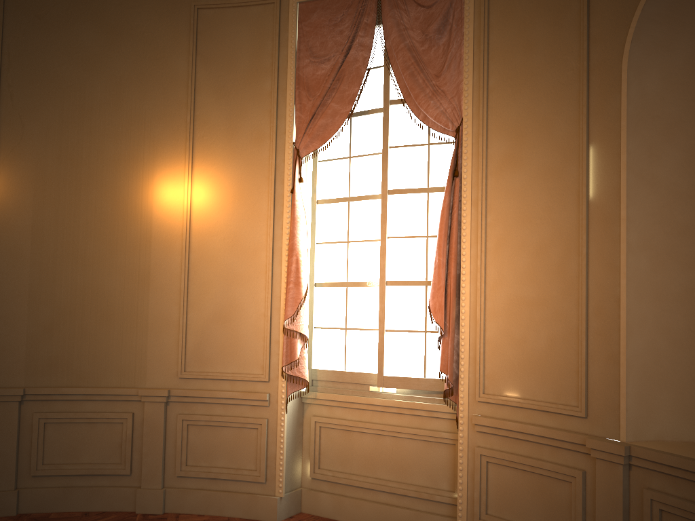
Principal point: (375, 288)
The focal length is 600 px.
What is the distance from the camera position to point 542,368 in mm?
3222

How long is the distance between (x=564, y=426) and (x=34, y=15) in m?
4.62

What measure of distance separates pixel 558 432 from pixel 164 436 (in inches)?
111

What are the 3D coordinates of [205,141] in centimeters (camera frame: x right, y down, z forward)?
(-127, -110, 449)

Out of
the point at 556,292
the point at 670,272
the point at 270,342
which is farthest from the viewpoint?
the point at 270,342

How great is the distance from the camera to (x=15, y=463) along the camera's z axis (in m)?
4.24

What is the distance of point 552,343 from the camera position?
318 centimetres

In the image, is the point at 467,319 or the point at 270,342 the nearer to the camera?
the point at 467,319

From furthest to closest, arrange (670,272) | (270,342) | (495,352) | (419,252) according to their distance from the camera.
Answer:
(270,342), (419,252), (495,352), (670,272)

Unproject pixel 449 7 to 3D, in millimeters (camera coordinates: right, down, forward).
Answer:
(466, -1759, 3772)

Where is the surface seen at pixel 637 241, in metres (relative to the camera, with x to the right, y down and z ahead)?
(1.25, -0.23, 2.88)

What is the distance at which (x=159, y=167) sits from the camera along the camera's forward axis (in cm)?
450

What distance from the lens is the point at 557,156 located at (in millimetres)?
3209

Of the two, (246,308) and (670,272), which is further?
(246,308)

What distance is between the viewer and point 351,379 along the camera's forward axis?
4280 millimetres

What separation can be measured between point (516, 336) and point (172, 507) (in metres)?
2.79

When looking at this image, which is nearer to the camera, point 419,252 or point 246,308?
point 419,252

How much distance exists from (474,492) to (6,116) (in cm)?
415

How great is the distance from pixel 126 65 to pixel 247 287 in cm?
193

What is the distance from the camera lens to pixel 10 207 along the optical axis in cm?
434

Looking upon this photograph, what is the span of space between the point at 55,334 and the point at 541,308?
3420 mm

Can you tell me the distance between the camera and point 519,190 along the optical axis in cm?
339

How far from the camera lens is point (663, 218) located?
291 centimetres
